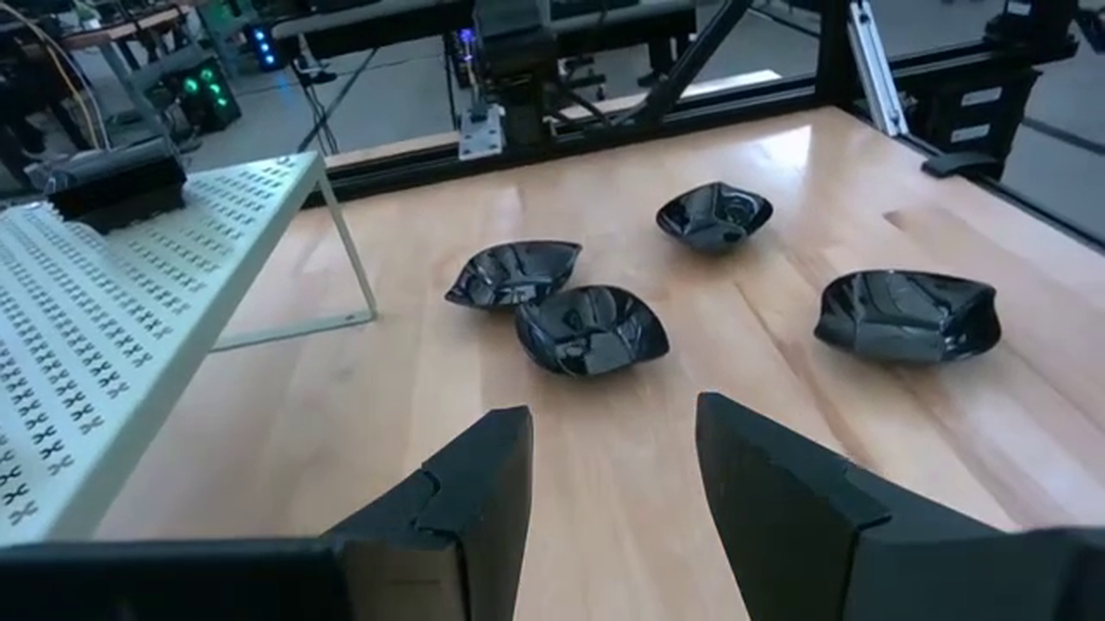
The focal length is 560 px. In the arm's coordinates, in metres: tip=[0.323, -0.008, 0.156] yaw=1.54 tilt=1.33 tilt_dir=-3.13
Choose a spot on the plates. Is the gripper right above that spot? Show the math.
Plates: pixel (591, 328)
Spot straight below the gripper: below the picture
Error right in the picture: about -0.011 m
Error up in the picture: about 0.213 m
Picture right, in the arm's axes = (cos(yaw), sin(yaw)) = (cos(1.54), sin(1.54)) = (0.031, 1.000)
Picture up, in the arm's axes = (-sin(yaw), cos(yaw)) = (-1.000, 0.031)
Move = error right * picture right + error up * picture up = -0.011 * (0.031, 1.000) + 0.213 * (-1.000, 0.031) = (-0.213, -0.004) m
Goal = tip + move = (0.323, -0.008) + (-0.213, -0.004) = (0.110, -0.012) m
Length of the move = sqrt((-0.213)^2 + (-0.004)^2) = 0.213 m
Lined up (within 0.02 m)? 0.213 >= 0.02, so no
